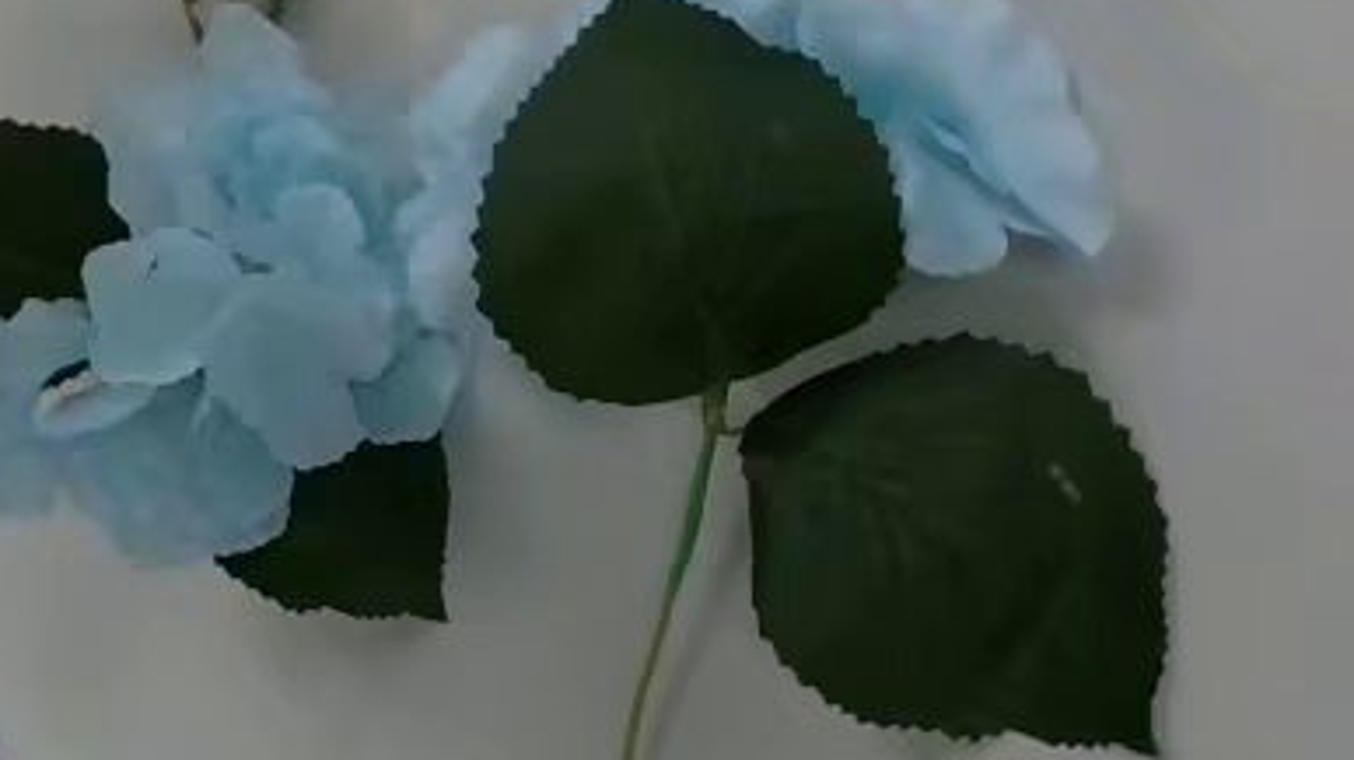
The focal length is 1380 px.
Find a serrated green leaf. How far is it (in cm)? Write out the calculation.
Position in the image: (960, 537)
Opposite edges: (754, 535), (1167, 547)
Size in pixels = √((1167 - 754)² + (547 - 535)²) = 413 px
True size ≈ 8.5 cm
Distance = focal length × true size / size in pixels = 1380 × 8.5 / 413 = 28.4 cm
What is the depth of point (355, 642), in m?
0.444
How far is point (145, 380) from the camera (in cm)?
36.8
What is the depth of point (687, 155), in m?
0.269
